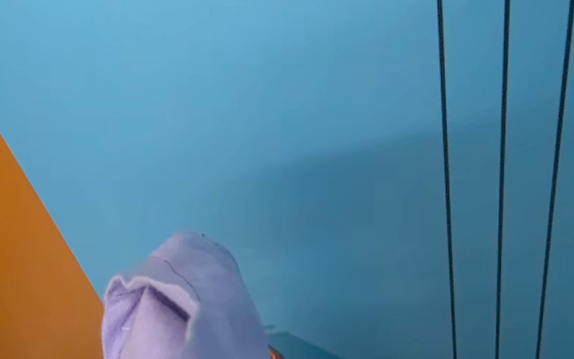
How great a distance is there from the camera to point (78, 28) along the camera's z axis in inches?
12.35

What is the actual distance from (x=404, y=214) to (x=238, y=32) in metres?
0.194

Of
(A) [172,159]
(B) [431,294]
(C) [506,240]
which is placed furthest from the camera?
(B) [431,294]

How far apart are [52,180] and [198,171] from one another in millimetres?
125

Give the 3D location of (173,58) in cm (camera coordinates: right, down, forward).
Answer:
(-8.0, -7.8, 33.0)

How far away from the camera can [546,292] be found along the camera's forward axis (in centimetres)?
46.9

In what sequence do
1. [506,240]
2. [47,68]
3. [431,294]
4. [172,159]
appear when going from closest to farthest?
[47,68] → [172,159] → [506,240] → [431,294]

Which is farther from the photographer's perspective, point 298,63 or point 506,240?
point 506,240

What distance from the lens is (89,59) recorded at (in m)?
0.326

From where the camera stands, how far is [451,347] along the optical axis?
0.508 m

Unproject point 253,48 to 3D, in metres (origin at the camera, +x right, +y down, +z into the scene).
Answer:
(-0.026, -0.082, 0.331)

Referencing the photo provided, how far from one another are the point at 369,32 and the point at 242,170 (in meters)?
0.129

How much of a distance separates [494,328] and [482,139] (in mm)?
200

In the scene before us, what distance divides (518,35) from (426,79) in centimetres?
5.6

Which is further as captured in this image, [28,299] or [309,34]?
[28,299]

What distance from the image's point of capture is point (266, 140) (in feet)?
1.214

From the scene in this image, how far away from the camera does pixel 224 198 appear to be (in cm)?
39.7

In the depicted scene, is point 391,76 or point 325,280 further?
point 325,280

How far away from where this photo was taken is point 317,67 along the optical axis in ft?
1.122

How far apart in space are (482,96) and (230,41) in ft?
0.572

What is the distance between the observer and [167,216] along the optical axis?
0.405 m

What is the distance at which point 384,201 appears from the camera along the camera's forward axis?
1.338ft

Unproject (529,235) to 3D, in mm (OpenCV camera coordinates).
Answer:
(188, 43, 433)
